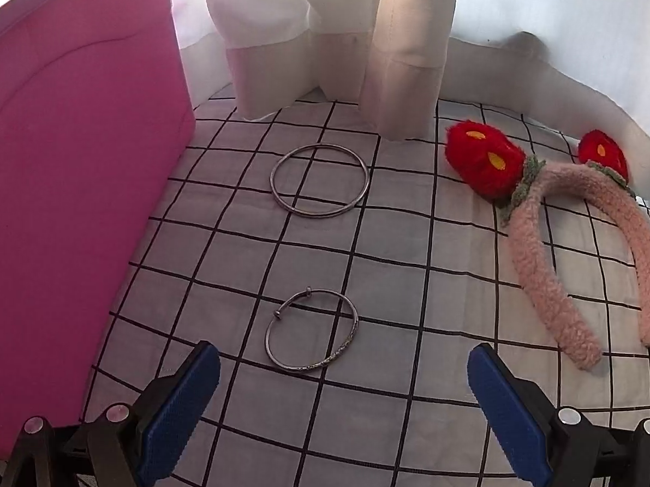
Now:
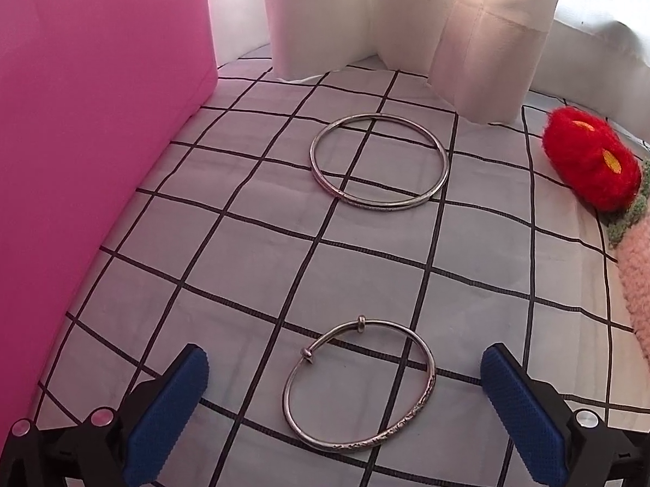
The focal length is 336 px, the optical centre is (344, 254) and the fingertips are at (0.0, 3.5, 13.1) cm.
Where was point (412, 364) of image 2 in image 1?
[343, 315]
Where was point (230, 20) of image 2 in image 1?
[200, 68]
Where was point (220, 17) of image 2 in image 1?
[191, 68]
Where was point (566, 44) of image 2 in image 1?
[477, 59]
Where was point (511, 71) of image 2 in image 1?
[416, 100]
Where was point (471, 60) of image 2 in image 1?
[385, 95]
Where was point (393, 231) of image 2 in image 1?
[329, 231]
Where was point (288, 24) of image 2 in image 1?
[246, 78]
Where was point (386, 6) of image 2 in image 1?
[322, 51]
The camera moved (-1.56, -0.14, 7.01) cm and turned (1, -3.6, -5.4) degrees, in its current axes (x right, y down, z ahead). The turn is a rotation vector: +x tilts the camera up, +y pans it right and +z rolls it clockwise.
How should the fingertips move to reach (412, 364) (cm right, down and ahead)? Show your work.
In image 1: (343, 315)
Lens distortion: small
Without the rotation = (343, 315) rotated by (-1, 3.6, 5.4) degrees = (358, 322)
Parallax in x = 358 - 412 = -54 px
Pixels from centre = 358 - 344 = 14 px
Depth = (focal length * move right - pixels from centre * move ahead) / parallax = (336 * (-1.56) - 14 * 7.01) / (-54) = (-524.16 - 98.14) / (-54) = -622.3 / (-54) = 11.5 cm
Right of the camera ≈ 2.5 cm
Down from the camera ≈ 3.9 cm
From the fingertips = (right, down, depth) - fingertips = (2.5, 3.9, 11.5) - (0.0, 3.5, 13.1) = (2.5, 0.4, -1.6) cm
Is that point where the fingertips would close? maybe
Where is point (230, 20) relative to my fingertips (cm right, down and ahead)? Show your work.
In image 1: (200, 68)
Lens distortion: too large to triangulate
Depth by eye ≈ 20.4 cm
Right of the camera ≈ -8.9 cm
Down from the camera ≈ -18.4 cm
From the fingertips = (right, down, depth) - fingertips = (-8.9, -18.4, 20.4) - (0.0, 3.5, 13.1) = (-8.9, -21.9, 7.3) cm
Is that point where the fingertips would close? no
